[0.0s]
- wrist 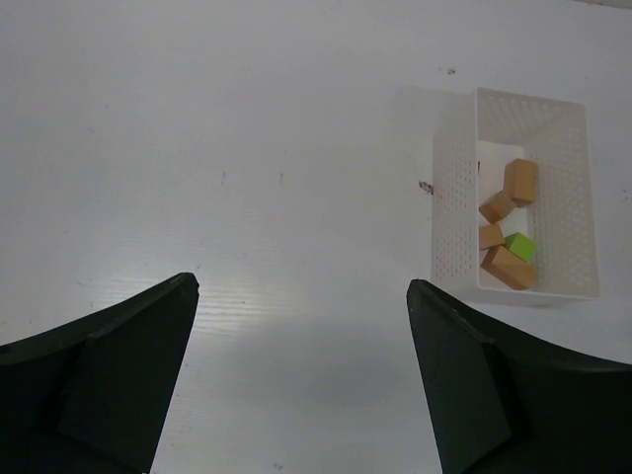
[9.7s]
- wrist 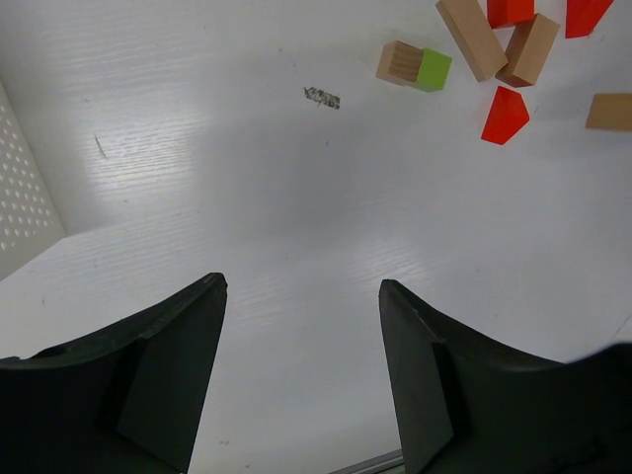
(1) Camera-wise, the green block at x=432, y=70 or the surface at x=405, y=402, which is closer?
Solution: Should be the surface at x=405, y=402.
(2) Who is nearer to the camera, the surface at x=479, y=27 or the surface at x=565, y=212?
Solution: The surface at x=479, y=27, it seems.
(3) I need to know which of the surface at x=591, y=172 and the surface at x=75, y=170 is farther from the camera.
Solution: The surface at x=591, y=172.
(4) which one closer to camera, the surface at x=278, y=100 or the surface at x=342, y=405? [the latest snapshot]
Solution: The nearer one is the surface at x=278, y=100.
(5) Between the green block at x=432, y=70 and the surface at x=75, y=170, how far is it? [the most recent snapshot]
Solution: They're about 283 mm apart.
